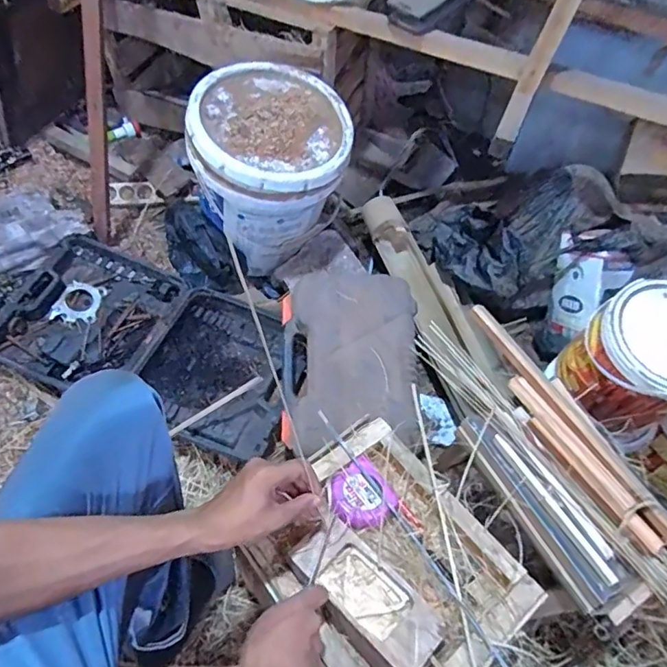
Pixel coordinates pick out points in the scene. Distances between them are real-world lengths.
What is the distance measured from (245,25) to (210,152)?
1.092ft

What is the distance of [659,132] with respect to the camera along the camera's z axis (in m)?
1.184

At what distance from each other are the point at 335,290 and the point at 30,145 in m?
0.885

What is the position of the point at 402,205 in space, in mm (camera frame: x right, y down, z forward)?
(180, -341, 1392)

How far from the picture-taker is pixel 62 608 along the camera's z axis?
0.397 metres

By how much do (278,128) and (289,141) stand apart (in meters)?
0.033

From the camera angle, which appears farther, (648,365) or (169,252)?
(169,252)

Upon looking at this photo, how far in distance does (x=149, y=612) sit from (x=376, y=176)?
1.125 metres

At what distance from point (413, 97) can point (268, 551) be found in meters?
1.348

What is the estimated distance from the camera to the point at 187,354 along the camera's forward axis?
3.229 ft

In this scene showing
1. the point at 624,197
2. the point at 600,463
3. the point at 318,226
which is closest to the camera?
the point at 600,463

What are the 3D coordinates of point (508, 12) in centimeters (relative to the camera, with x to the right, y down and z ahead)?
(44.4, -82.4, 137.2)

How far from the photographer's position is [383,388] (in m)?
0.880

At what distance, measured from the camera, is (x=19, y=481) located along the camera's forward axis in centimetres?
42.7

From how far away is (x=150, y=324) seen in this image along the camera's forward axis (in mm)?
1007

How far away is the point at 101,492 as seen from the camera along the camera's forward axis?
1.458 feet

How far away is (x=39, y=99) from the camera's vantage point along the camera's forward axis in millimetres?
1168

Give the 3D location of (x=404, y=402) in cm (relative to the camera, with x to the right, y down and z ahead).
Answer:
(11.9, 11.8, 88.3)

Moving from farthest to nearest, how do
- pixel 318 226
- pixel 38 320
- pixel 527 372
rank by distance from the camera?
pixel 318 226
pixel 38 320
pixel 527 372

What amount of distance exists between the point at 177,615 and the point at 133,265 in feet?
2.317

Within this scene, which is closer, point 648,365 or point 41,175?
point 648,365

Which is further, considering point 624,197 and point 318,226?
point 624,197

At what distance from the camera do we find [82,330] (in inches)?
38.31
